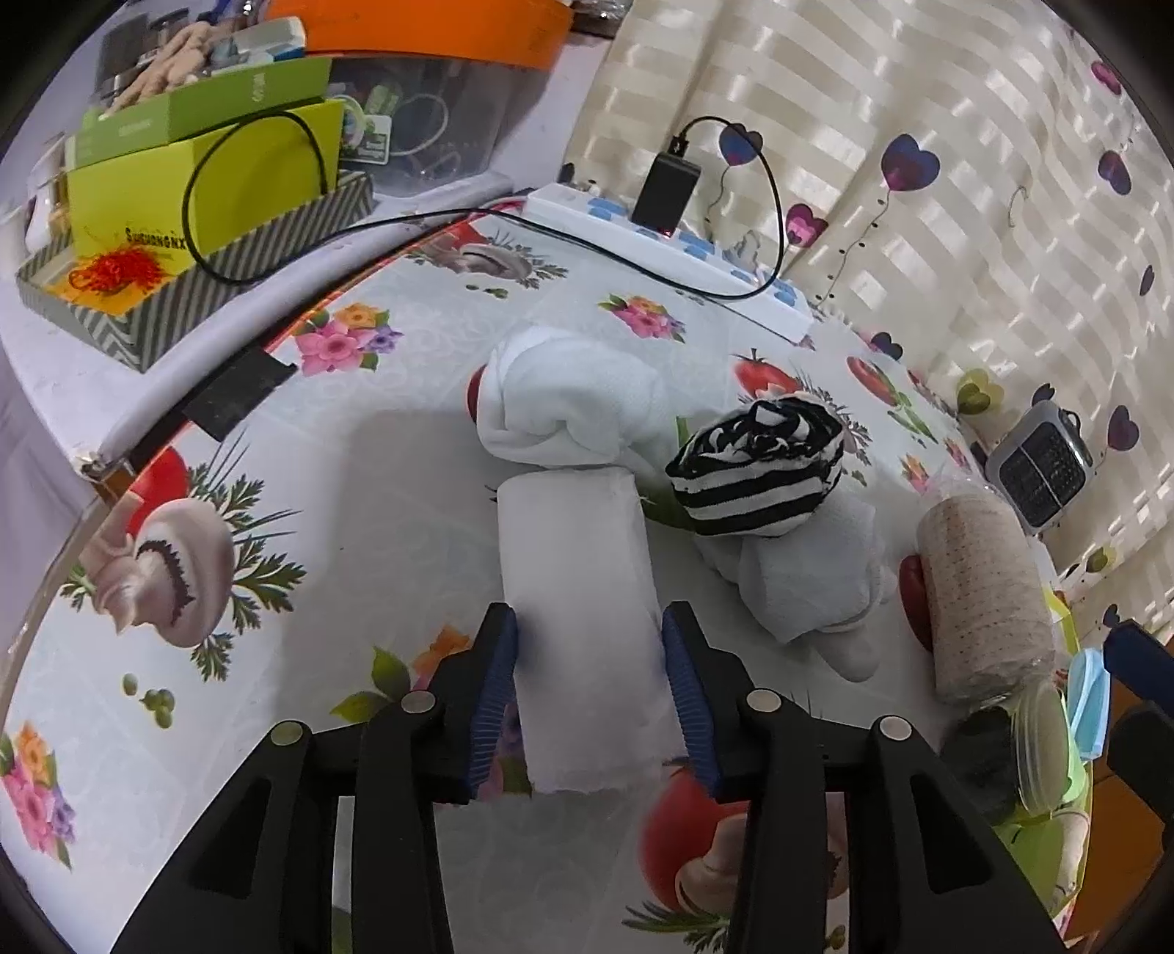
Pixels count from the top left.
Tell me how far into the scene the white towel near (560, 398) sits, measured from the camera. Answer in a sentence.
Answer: The estimated depth of the white towel near (560, 398) from the camera is 5 inches.
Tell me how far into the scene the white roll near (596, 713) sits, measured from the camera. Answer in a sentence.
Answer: The estimated depth of the white roll near (596, 713) from the camera is 4 inches.
